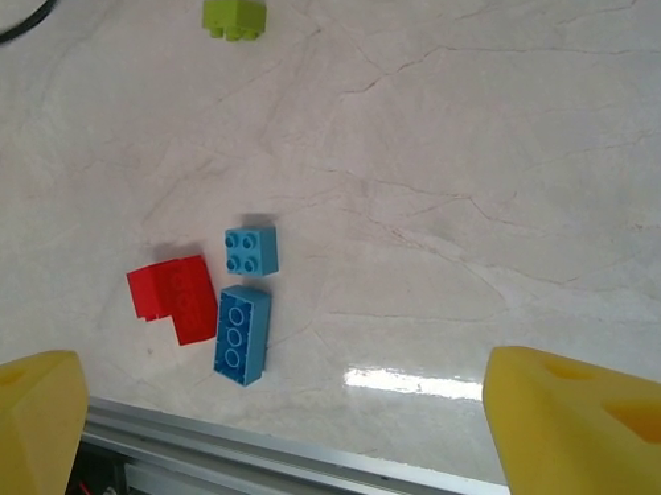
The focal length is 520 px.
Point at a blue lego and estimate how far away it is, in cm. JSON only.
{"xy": [243, 306], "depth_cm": 36.9}
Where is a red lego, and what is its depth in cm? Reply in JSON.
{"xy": [172, 289], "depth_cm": 40.7}
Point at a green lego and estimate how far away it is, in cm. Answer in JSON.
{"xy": [234, 19], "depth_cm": 34.1}
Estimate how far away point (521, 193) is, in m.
0.271
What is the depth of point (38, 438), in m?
0.077
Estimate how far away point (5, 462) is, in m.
0.068
